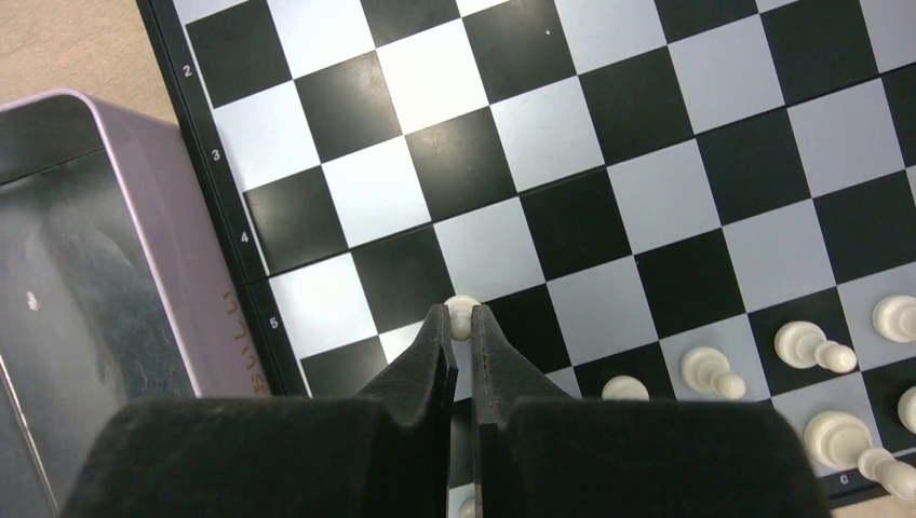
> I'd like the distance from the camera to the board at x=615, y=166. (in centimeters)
16.1cm
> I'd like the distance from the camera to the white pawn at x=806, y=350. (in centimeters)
15.4cm
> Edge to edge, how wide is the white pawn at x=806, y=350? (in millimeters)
13mm
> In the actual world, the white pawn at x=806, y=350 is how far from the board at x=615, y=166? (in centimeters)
8.8cm
